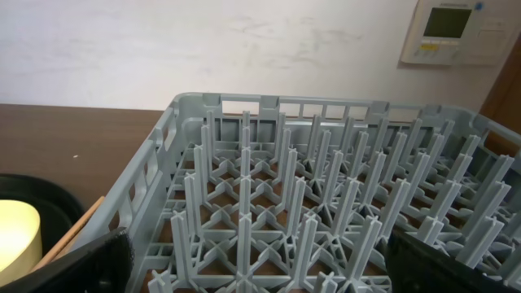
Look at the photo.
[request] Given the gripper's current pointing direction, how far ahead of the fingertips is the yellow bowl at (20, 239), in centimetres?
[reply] approx. 10.8cm
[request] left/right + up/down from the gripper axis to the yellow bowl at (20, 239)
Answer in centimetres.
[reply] left: 21.6cm / down: 10.6cm
